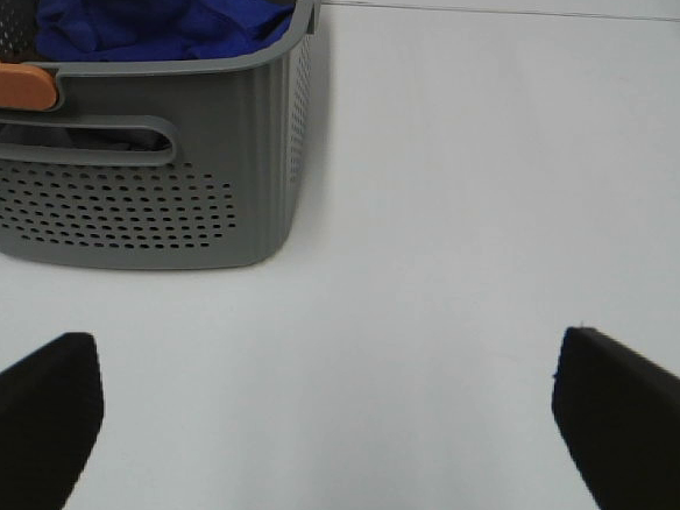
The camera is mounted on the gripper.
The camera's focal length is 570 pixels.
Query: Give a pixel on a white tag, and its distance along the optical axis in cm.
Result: No white tag visible.
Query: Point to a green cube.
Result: No green cube in this image.
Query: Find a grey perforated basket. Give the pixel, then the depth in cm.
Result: x=133, y=199, 35.6 centimeters
